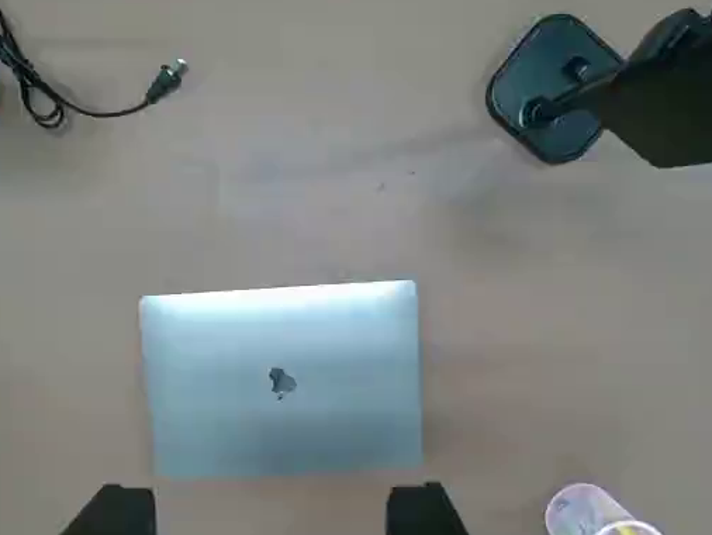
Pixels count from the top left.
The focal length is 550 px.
Compute the real length of the laptop. (Unit: centimetres)
30.6
How broad is the laptop? (Unit: centimetres)
21.1
